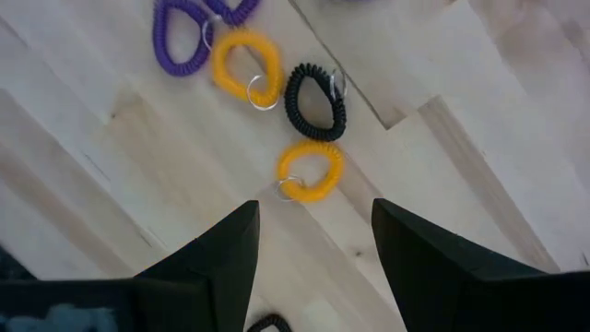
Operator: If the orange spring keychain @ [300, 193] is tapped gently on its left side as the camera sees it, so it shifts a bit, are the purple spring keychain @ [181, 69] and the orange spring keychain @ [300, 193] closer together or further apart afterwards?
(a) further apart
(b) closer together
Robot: a
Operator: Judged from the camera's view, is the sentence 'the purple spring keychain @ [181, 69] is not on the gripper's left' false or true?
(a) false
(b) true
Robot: a
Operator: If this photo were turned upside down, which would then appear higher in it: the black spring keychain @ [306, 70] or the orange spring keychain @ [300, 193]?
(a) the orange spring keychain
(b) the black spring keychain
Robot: a
